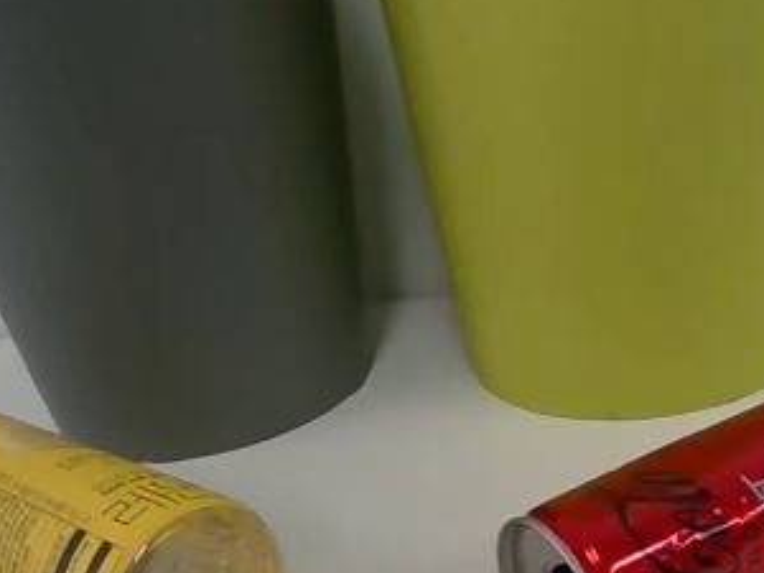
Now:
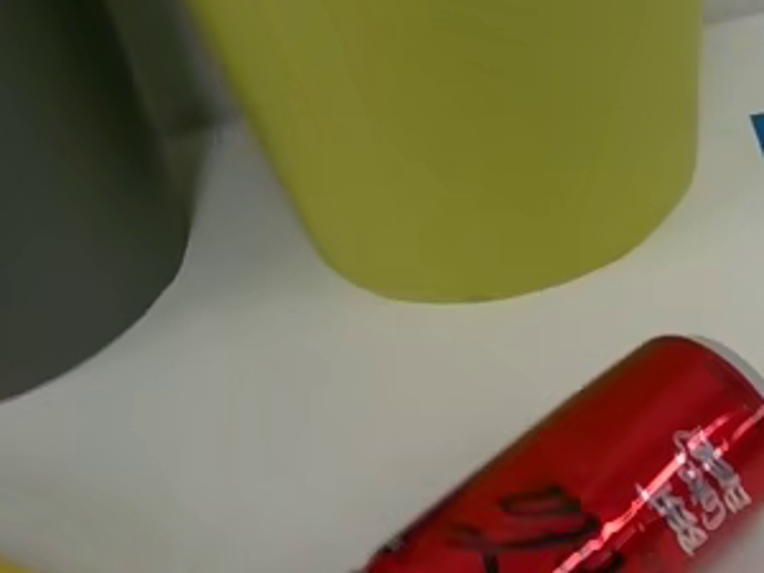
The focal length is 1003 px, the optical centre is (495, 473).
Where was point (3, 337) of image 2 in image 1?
[224, 399]
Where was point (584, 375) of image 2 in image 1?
hidden
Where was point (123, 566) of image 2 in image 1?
[295, 565]
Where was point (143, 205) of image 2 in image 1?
[349, 325]
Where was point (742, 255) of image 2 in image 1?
out of view
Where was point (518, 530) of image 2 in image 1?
[650, 498]
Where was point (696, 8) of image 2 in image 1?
out of view
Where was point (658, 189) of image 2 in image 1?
out of view
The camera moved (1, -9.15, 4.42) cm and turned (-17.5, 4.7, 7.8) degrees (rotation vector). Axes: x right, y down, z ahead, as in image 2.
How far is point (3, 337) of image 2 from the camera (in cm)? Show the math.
Same point in image 1: (224, 399)
Lens distortion: small
With the camera's turn undone = (224, 399) rotated by (17.5, -4.7, -7.8) degrees = (81, 116)
Shift in y = 116 - 337 = -221 px
Pixels from centre = 116 - 473 = -357 px
Depth = (focal length · move down - pixels from centre · move ahead) / shift = (1003 · (-9.15) - (-357) · 4.42) / (-221) = (-9177.45 - (-1577.94)) / (-221) = -7599.51 / (-221) = 34.4 cm
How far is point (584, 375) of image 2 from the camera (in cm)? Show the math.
Same point in image 1: hidden, so can't triangulate
Depth by eye ≈ 31.9 cm
